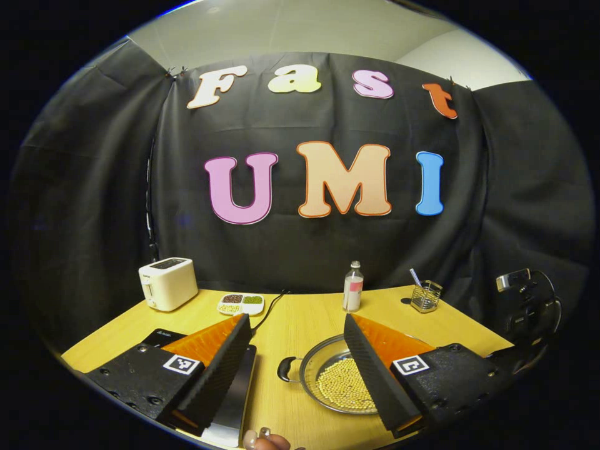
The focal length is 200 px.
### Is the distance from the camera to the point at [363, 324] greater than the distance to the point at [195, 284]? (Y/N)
N

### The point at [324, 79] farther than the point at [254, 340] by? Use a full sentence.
Seen from the camera, the point at [324, 79] lies further off than the point at [254, 340] by about 188 mm.

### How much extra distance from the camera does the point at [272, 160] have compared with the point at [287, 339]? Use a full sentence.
Compared with the point at [287, 339], the point at [272, 160] is farther from the lens by 237 mm.

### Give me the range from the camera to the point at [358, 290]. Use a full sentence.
In camera coordinates, the point at [358, 290] has a depth of 576 mm.

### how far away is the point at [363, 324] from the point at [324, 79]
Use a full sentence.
The point at [363, 324] lies at a distance from the point at [324, 79] of about 927 mm.

